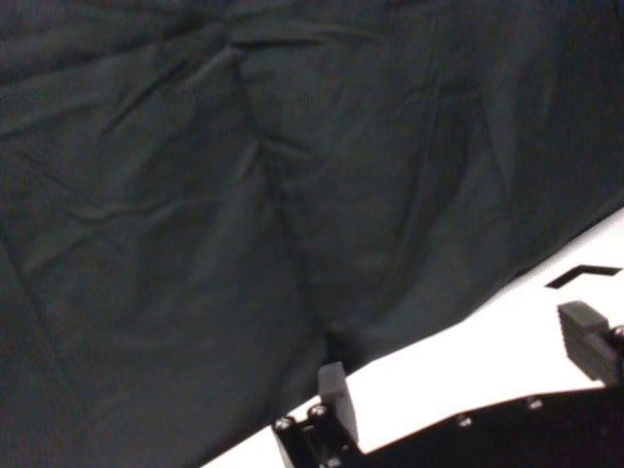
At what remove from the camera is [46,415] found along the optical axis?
0.340m

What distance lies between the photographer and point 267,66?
0.384m

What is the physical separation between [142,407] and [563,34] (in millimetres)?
424

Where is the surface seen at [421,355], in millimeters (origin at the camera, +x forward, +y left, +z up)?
(441, -77, -83)

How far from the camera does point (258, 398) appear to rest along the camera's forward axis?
421mm

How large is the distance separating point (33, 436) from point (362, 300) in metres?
0.235

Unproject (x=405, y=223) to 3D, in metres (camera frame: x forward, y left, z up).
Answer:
(0.441, -0.065, 0.016)

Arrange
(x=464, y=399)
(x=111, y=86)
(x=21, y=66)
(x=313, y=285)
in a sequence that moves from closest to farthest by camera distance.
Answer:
1. (x=21, y=66)
2. (x=111, y=86)
3. (x=464, y=399)
4. (x=313, y=285)

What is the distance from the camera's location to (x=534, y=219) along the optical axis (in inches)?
19.82

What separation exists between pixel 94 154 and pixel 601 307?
0.352m

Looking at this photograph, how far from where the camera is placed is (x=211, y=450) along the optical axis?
0.403 m

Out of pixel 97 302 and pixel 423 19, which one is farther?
pixel 423 19

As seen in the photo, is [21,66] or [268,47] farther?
[268,47]

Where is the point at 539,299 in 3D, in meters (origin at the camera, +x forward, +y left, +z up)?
(0.465, -0.174, -0.043)

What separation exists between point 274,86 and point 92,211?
0.143 meters

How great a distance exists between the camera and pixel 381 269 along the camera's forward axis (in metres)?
0.445

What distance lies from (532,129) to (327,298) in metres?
0.220

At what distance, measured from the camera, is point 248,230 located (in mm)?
397

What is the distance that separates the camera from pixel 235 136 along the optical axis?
0.383 metres

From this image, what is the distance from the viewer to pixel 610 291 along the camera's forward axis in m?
0.441

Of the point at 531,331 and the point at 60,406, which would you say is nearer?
the point at 60,406

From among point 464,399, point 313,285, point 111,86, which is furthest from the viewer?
point 313,285

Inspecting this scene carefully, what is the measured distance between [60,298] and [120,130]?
100 mm
